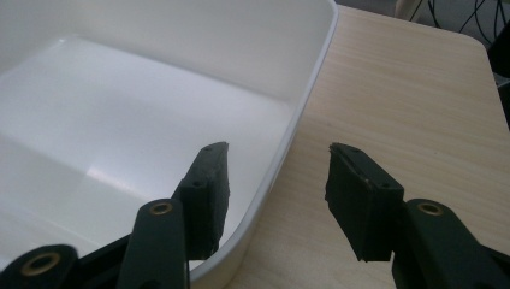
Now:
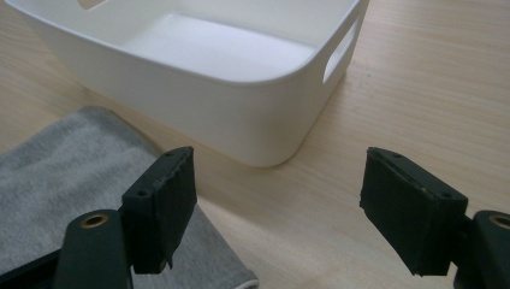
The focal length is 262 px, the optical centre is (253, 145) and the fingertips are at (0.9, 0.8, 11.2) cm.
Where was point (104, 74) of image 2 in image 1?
out of view
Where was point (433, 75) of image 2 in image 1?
[396, 122]
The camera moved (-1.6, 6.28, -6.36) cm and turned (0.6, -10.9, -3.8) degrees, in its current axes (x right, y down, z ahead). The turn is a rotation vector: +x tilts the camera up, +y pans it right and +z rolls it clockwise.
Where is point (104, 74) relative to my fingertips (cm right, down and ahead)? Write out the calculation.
Same point in image 1: out of view, so can't triangulate
Estimated depth: about 20.3 cm
Right of the camera: about -11.7 cm
Down from the camera: about -5.6 cm
Offset = (right, down, depth) - fingertips = (-11.7, -5.6, 20.3) - (0.9, 0.8, 11.2) = (-12.6, -6.4, 9.1) cm
Between the fingers? no
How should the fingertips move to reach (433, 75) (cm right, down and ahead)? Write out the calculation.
Same point in image 1: (396, 122)
Lens distortion: small
With the camera's turn undone = (396, 122) rotated by (-0.6, 10.9, 3.8) degrees = (470, 134)
Disparity in y = 134 - 75 = 59 px
Pixels from centre = 134 - 145 = -11 px
Depth = (focal length * move down - pixels from centre * move ahead) / disparity = (262 * 6.28 - (-11) * (-6.36)) / 59 = (1645.36 - 69.96) / 59 = 1575.4 / 59 = 26.7 cm
Right of the camera: about 18.5 cm
Down from the camera: about -7.3 cm
Offset = (right, down, depth) - fingertips = (18.5, -7.3, 26.7) - (0.9, 0.8, 11.2) = (17.6, -8.1, 15.5) cm
Between the fingers? no
